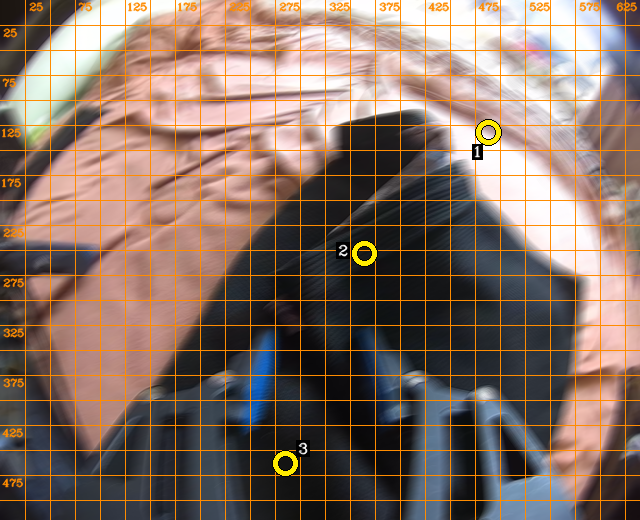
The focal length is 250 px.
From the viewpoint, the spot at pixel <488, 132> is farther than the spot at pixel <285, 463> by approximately 238 mm.
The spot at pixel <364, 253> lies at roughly 116 mm from the camera.
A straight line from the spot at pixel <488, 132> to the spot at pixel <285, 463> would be 545 mm long.
